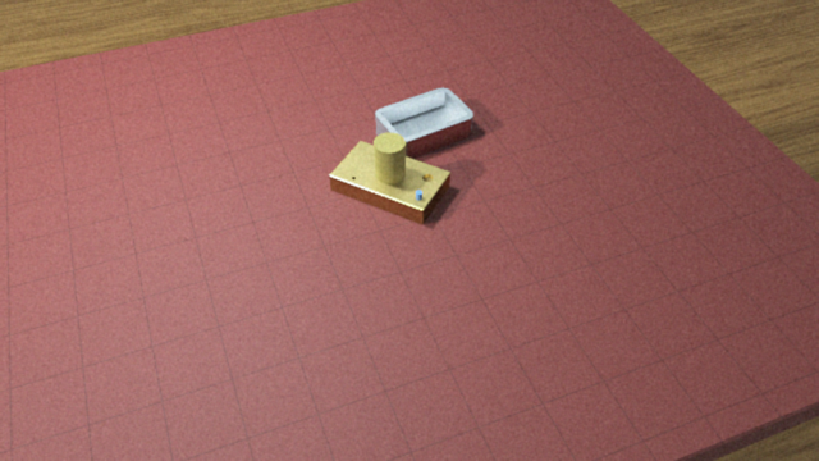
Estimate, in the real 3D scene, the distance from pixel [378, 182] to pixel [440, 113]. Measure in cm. 13.8
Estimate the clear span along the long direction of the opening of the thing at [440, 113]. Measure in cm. 7.7
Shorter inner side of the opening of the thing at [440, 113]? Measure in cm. 4.8
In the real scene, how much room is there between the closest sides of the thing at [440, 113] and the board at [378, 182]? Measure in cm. 1.2
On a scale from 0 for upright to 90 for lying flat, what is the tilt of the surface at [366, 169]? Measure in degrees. 90
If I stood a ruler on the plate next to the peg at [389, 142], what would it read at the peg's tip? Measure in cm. 3.8
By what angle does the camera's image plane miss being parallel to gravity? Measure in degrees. 47
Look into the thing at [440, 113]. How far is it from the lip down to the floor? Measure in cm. 1.9
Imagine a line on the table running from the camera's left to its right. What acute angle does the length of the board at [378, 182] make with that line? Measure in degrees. 28
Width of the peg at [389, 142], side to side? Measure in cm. 2.9
